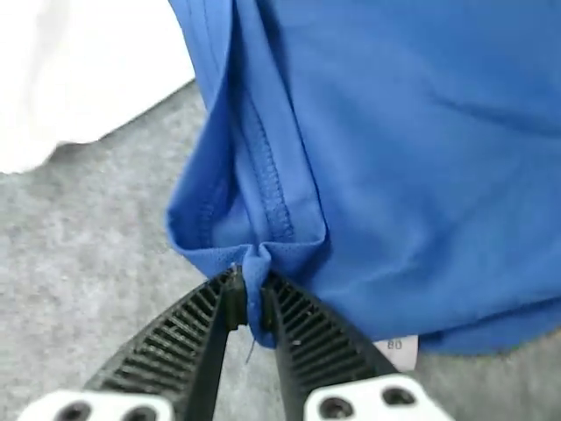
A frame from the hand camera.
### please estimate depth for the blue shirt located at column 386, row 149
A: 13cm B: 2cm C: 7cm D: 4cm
A

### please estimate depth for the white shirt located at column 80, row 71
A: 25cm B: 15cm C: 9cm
B

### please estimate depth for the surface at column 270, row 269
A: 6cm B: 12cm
B

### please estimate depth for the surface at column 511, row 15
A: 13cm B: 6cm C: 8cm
A

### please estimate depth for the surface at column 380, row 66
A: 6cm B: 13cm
B

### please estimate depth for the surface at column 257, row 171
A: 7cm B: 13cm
B

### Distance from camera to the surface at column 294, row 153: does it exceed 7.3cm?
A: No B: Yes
B

